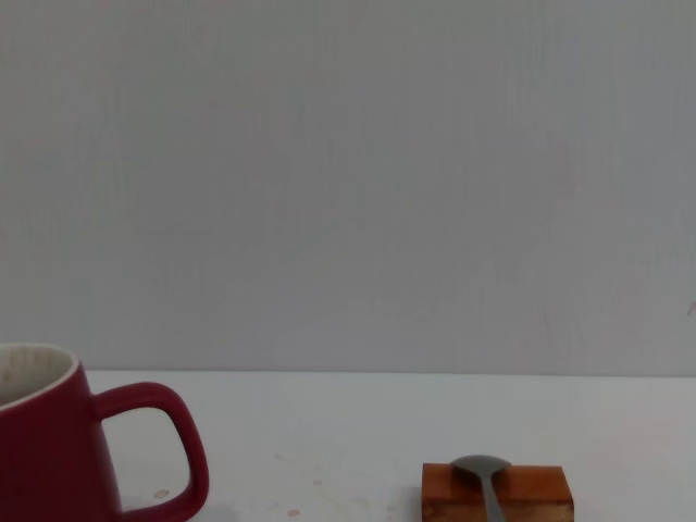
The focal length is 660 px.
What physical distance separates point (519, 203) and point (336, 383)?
16.5 cm

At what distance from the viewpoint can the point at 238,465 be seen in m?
0.33

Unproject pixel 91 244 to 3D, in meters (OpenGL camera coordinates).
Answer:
(-0.178, 0.013, -0.449)

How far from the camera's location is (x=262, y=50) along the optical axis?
39.7 cm

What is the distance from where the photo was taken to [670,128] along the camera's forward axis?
1.265 feet

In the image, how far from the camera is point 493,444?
0.35m

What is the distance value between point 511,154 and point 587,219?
0.06 m

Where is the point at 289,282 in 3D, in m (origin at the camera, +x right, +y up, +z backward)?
(-0.044, -0.013, -0.439)

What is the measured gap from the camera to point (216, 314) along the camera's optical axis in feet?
1.49

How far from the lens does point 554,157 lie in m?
0.40

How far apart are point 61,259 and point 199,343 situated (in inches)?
4.32

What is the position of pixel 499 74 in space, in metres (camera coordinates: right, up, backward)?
(0.084, 0.110, -0.386)

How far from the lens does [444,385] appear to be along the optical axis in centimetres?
42.7

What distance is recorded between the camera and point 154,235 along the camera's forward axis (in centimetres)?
44.2

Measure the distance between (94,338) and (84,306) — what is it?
0.082 feet

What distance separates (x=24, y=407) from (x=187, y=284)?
0.817 ft

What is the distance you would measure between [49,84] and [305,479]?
0.29 m

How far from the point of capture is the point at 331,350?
0.45 m
